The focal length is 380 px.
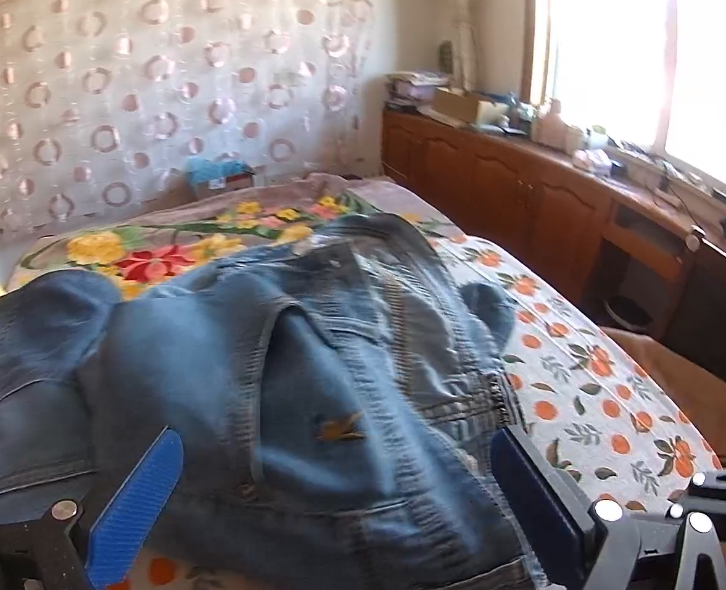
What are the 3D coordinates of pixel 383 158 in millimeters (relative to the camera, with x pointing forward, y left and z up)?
(2212, -131, 824)

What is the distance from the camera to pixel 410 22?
184.1 centimetres

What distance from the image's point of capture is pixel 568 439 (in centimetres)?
25.6

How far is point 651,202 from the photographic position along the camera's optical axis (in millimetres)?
992

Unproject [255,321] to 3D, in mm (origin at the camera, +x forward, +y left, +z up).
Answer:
(202, 58, -14)

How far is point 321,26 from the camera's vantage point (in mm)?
1646

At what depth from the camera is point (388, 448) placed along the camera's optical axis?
0.541 ft

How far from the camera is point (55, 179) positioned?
138.7 cm

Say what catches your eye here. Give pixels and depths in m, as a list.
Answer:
- floral blanket (159, 252): 0.965 m

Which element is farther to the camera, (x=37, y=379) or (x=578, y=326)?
(x=578, y=326)

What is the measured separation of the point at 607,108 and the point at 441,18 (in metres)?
1.15

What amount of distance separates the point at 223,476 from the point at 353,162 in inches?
85.49

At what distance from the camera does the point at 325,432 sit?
16.4 centimetres

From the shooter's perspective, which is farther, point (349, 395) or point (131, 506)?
point (349, 395)

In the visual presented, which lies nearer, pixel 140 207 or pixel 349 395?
pixel 349 395

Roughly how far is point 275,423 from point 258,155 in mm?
1970

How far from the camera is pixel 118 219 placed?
1672 mm

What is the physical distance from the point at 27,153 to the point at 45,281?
1823 millimetres
